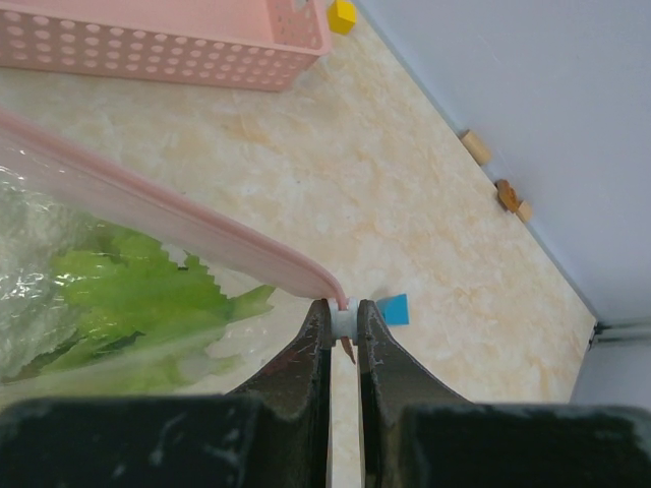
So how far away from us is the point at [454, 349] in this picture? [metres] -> 0.504 m
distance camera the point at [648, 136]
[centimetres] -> 48.1 cm
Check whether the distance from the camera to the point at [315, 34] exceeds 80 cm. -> Nope
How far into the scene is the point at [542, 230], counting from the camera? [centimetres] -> 64.7 cm
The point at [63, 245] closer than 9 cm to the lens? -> Nope
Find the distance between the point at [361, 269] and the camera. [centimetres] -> 46.8 cm
